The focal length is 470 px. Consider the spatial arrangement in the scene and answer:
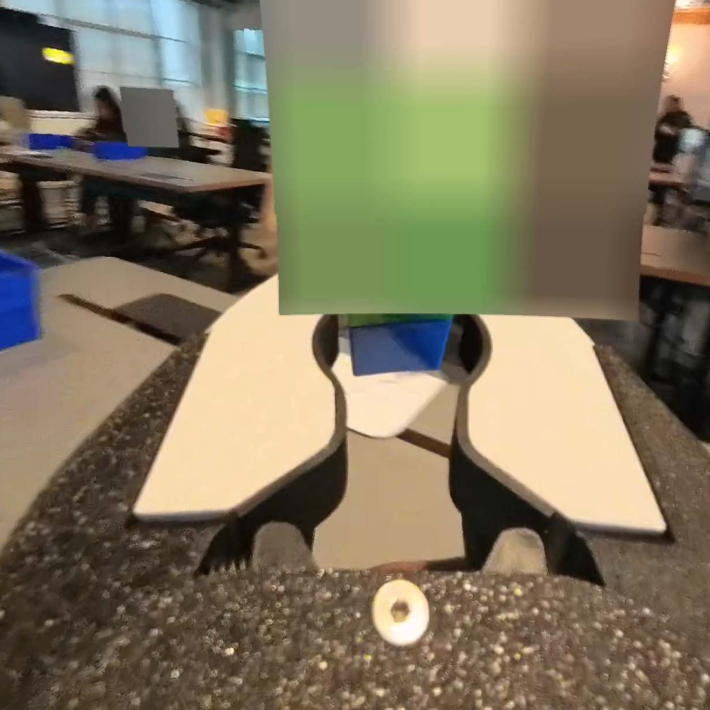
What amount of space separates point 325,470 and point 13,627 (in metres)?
0.038

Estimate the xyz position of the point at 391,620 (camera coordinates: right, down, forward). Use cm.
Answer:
(0.5, 2.9, 5.8)

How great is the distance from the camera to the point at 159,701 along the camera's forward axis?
1.96 inches

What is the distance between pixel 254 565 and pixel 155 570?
11mm

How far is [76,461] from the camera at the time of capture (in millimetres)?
75

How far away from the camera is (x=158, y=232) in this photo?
3765mm

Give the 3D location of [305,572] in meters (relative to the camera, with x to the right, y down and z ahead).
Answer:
(-0.005, 0.023, 0.057)

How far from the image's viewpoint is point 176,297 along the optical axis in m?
0.829

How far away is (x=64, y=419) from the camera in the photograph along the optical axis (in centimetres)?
53.0

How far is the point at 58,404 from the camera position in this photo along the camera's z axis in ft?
1.819

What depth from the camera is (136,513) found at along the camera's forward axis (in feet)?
0.223

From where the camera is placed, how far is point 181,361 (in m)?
0.089

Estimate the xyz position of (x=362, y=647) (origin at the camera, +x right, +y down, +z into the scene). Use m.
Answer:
(0.001, 0.028, 0.051)

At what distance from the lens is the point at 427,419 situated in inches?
21.04

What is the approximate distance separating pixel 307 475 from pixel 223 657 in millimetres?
25
